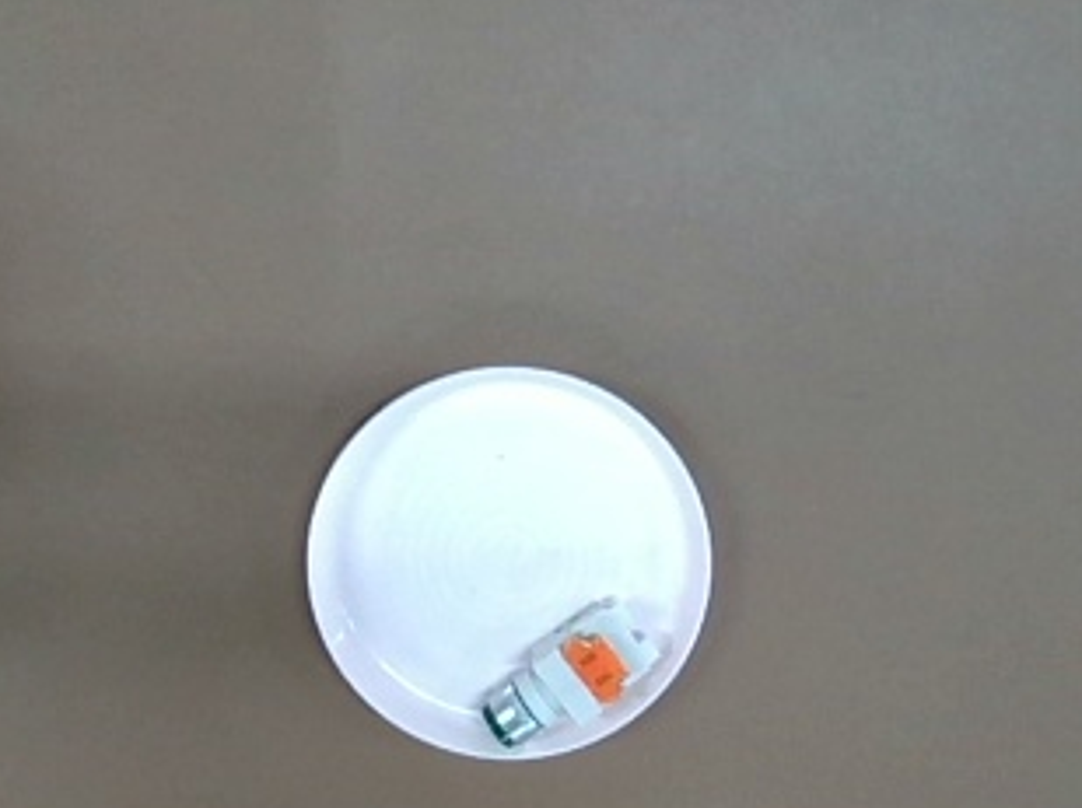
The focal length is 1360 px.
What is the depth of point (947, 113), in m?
0.601
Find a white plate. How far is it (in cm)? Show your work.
Pixel: (502, 498)
Edges: (309, 563), (709, 563)
Apparent span = 709 - 309 = 400 px
Actual span: about 18.3 cm
Depth = focal length * actual span / apparent span = 1360 * 18.3 / 400 = 62.2 cm
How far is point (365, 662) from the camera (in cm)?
63.1
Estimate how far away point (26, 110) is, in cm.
61.3
